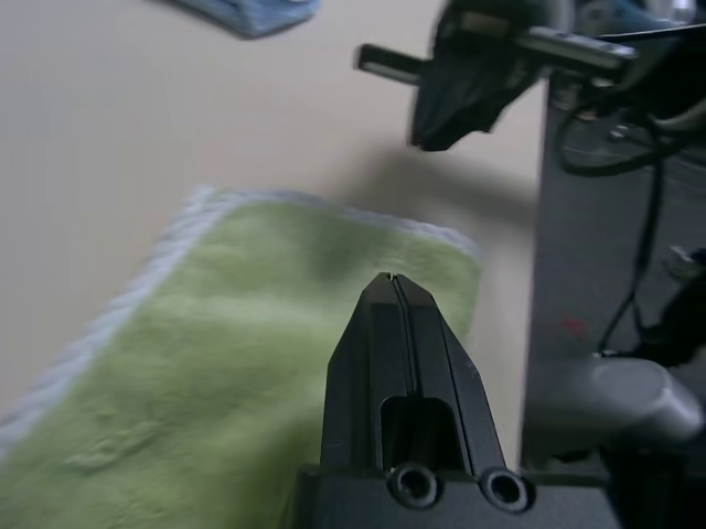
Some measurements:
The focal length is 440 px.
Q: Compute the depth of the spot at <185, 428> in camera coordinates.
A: Approximately 6.6 inches.
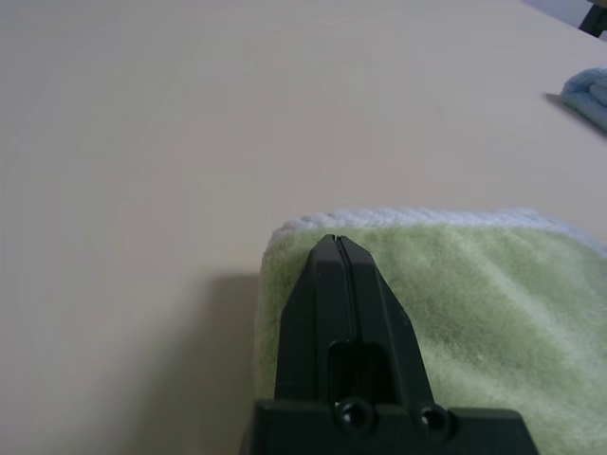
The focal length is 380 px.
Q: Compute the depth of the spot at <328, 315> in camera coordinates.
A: Approximately 3.2 inches.
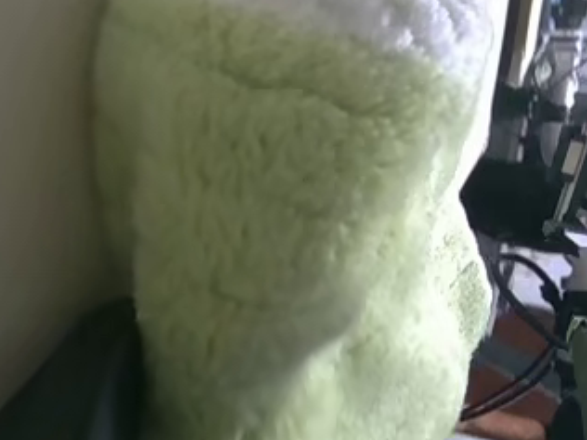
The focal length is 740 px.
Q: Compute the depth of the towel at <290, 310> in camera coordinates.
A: Approximately 3.8 inches.
